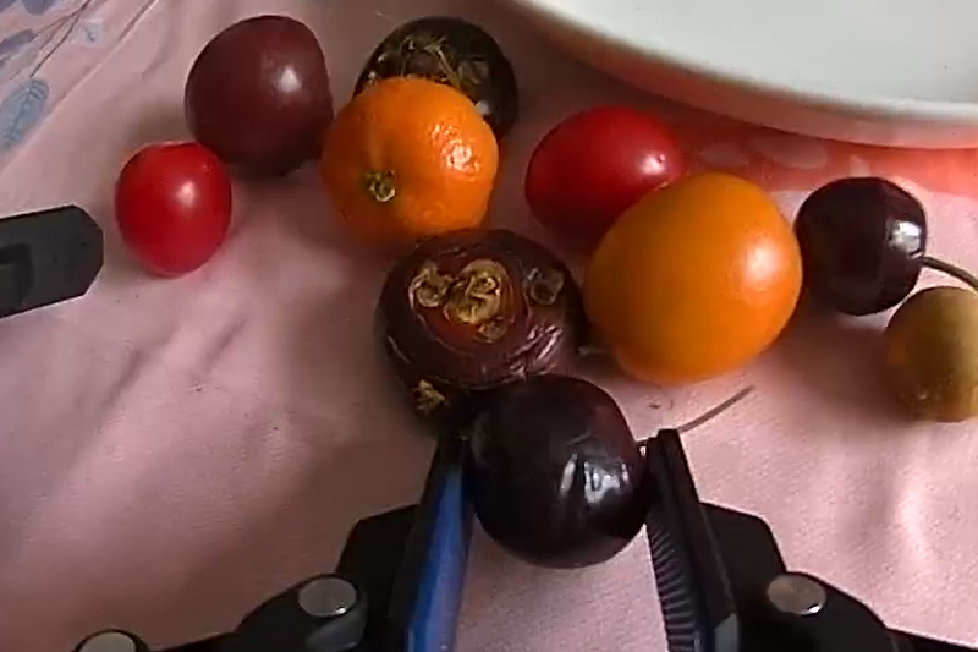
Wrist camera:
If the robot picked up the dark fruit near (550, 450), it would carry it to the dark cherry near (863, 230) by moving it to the right in the frame.
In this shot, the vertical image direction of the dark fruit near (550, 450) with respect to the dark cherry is down.
